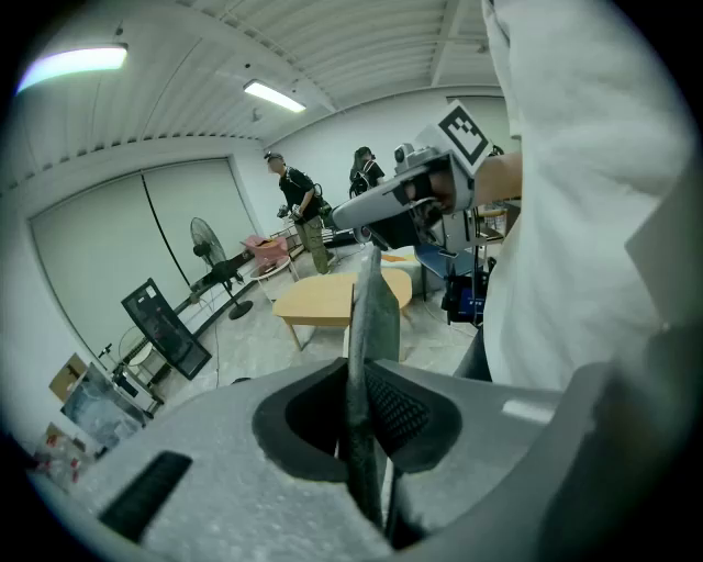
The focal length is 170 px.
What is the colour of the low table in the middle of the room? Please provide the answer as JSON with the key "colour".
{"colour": "light yellowish tan"}
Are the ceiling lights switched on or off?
Switched on
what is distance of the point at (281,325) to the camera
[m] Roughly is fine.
It's roughly 1.7 metres from the lens.
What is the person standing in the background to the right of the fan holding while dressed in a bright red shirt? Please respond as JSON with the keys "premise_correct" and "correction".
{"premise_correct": false, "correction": "The person standing to the right of the fan is wearing a black shirt, not a bright red one."}
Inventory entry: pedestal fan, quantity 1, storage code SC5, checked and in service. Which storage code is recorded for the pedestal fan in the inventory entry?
The storage code recorded for the pedestal fan is SC5.
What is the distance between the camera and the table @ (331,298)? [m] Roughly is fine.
1.1 metres from the camera.
